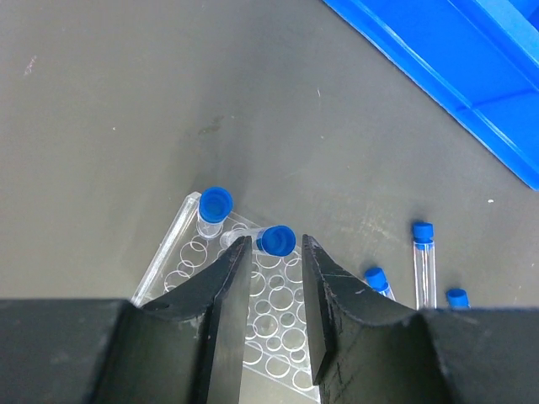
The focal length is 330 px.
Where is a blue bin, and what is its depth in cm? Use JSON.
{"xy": [468, 50], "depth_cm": 16.5}
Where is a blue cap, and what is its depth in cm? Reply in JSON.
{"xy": [278, 240], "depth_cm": 13.2}
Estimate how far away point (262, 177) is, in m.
0.215
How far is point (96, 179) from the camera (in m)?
0.205
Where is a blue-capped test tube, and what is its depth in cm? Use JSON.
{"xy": [424, 231], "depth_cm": 21.8}
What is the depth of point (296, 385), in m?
0.232
